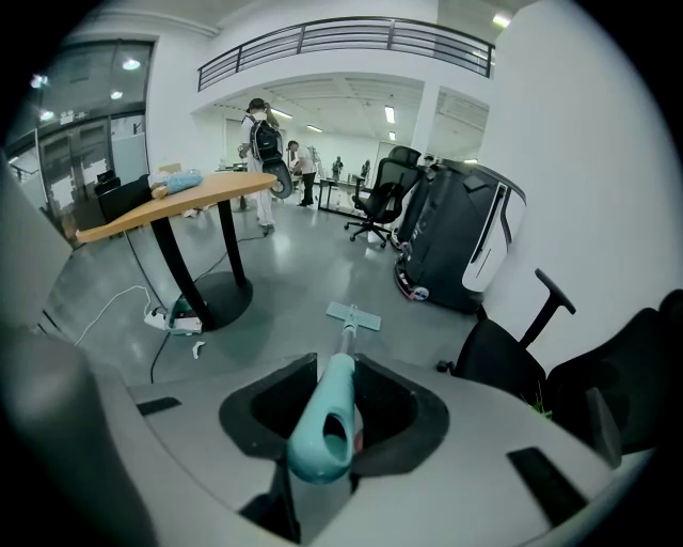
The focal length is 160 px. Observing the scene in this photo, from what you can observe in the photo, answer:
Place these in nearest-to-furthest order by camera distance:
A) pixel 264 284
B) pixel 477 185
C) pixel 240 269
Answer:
pixel 477 185
pixel 240 269
pixel 264 284

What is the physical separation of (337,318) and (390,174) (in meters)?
1.42

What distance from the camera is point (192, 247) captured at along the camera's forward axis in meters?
1.43

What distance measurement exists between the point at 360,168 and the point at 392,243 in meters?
4.62

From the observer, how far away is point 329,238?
1.96 m

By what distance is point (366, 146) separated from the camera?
185.49 inches

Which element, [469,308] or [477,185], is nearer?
[477,185]

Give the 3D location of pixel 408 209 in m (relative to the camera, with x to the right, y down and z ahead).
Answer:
(0.803, -0.777, 1.770)

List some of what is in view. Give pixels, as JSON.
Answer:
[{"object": "teal handle", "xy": [327, 422]}]

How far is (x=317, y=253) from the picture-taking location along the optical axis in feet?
5.37

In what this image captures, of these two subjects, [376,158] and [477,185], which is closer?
[477,185]

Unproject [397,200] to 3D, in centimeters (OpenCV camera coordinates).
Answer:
(62.2, -82.0, 162.8)

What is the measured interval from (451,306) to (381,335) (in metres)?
0.72

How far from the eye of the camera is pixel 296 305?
105.7cm

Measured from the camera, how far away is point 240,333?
31.89 inches

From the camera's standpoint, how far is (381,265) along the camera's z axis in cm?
161.0

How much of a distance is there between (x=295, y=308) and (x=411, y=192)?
5.730ft

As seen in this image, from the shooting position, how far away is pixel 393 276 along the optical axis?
1.49m
